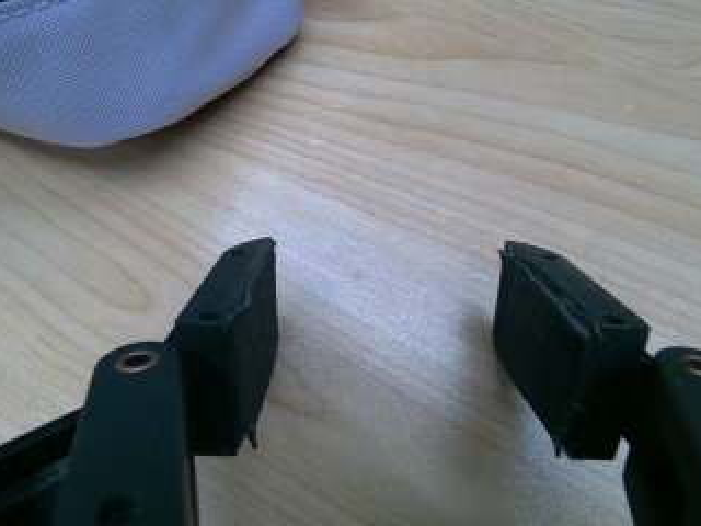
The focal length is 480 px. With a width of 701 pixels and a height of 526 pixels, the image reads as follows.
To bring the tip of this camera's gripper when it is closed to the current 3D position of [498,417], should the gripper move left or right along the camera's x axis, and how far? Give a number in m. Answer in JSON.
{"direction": "right", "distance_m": 0.023}

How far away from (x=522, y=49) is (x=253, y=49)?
0.292 feet

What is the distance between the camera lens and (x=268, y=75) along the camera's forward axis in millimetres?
150

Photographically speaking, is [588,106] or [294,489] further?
[588,106]

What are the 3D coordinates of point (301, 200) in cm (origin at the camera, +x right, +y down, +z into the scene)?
(-1.3, -1.7, 12.6)

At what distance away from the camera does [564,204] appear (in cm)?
12.6

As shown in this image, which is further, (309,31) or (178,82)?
(309,31)

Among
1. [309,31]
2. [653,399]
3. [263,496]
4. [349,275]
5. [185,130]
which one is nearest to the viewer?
[653,399]

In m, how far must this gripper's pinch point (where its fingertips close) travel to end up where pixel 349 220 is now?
0.022

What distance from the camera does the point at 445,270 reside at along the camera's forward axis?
0.116 metres

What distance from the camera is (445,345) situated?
0.351 ft

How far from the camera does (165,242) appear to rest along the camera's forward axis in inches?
4.70

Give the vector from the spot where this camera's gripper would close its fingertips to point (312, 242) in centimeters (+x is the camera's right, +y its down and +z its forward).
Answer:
(-1.8, -1.2, 0.7)

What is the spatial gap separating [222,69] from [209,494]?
0.335 feet

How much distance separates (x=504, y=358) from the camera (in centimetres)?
10.0

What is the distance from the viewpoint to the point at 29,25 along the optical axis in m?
0.090

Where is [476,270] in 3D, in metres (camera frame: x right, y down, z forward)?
(0.031, 0.002, 0.116)

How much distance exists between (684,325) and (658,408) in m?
0.062

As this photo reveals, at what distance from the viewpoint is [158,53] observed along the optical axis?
0.110m

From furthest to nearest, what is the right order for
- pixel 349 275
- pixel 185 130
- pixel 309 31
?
pixel 309 31 > pixel 185 130 > pixel 349 275

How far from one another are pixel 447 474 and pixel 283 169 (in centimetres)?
8.6

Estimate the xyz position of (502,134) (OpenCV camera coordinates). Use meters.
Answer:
(0.044, -0.037, 0.139)

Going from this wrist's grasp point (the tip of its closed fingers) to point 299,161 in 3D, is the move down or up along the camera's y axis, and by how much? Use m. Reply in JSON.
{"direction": "up", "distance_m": 0.035}

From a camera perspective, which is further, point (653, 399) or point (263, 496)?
point (263, 496)

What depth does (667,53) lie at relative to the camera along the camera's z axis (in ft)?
0.519

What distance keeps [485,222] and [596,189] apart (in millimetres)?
34

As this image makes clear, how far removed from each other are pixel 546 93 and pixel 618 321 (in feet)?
0.343
